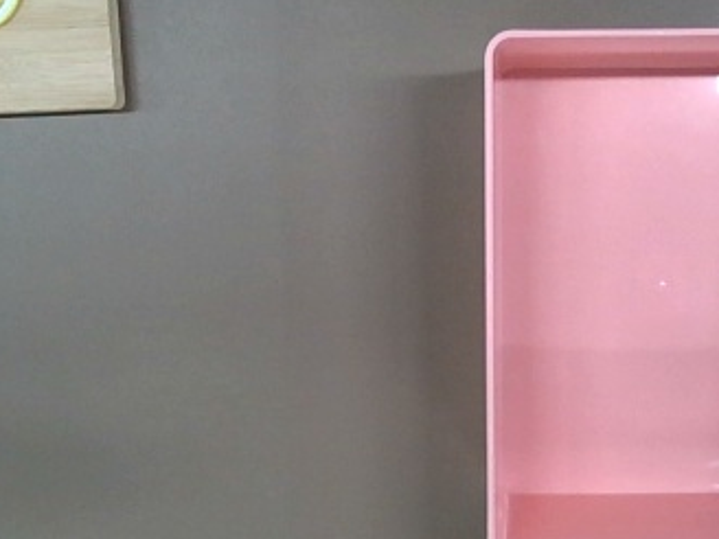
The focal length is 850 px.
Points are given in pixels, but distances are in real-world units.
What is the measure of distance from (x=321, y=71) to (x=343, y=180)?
0.074m

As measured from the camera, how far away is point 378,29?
22.29 inches

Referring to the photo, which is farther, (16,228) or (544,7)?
(16,228)

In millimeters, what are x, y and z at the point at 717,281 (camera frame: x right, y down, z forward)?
(247, 8, 561)

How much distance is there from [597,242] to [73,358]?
37.7 centimetres

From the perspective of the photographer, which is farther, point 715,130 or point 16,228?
point 16,228

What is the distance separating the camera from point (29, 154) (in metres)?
0.608

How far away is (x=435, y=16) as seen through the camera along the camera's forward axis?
0.560 m

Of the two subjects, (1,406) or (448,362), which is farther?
(1,406)

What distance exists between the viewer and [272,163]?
58.8 cm

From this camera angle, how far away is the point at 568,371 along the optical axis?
583mm

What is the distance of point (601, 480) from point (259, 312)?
27.1 cm

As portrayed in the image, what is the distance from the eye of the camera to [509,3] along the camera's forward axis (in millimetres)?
553

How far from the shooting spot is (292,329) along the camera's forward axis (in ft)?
1.976

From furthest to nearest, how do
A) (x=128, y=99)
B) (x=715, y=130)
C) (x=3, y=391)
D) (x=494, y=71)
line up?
(x=3, y=391), (x=128, y=99), (x=715, y=130), (x=494, y=71)

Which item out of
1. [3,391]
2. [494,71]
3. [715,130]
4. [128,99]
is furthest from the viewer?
[3,391]

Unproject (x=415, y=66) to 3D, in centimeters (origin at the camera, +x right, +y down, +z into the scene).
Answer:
(3.8, -13.5, 56.7)

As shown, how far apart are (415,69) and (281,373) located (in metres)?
0.230

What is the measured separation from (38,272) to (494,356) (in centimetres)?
32.8

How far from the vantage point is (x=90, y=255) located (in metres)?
0.613

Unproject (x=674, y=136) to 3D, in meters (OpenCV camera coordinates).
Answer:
(0.212, -0.089, 0.552)

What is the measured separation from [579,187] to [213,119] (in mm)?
252

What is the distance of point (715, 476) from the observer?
22.84 inches
